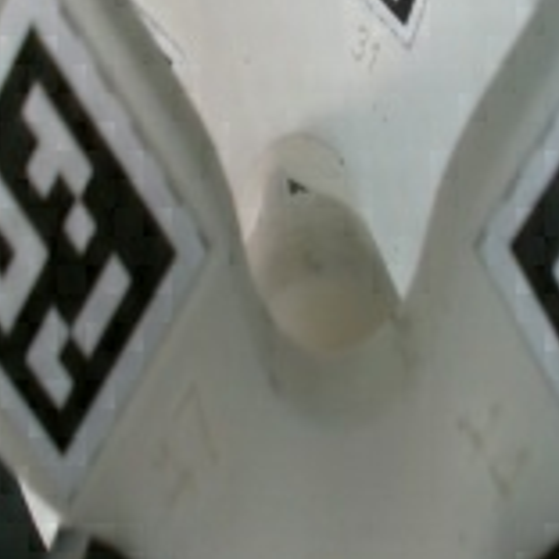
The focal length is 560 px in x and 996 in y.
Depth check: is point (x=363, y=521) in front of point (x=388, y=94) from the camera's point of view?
Yes
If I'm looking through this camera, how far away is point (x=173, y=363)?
2.5 inches
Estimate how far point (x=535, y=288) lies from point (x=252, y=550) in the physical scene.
1.5 inches
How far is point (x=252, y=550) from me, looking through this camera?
2.8 inches
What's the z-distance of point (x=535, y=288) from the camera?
2.3 inches
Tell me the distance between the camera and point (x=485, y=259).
2.3 inches
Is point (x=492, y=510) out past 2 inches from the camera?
Yes
